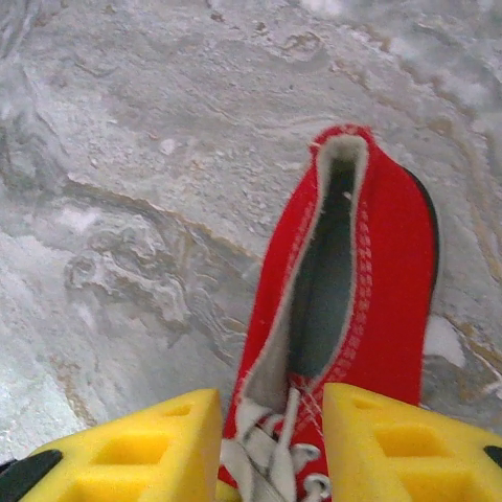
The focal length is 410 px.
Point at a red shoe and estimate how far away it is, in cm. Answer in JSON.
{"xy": [350, 271], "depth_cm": 12.7}
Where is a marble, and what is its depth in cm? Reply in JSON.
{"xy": [120, 140], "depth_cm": 26.2}
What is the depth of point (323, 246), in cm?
13.4
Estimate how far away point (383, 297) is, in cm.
12.7
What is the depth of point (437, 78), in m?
0.18
